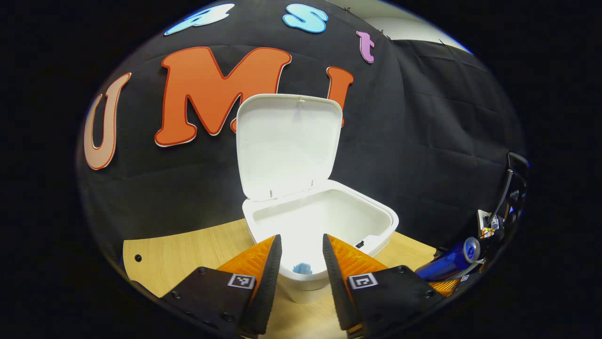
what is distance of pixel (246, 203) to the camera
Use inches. 10 inches from the camera.
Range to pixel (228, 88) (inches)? Depth: 11 inches.
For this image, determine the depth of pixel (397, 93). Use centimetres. It's roughly 50 centimetres from the lens.
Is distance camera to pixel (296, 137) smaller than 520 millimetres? Yes.
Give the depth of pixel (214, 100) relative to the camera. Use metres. Roughly 0.29 metres from the viewpoint.
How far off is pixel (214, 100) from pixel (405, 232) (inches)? It comes to 38 inches.
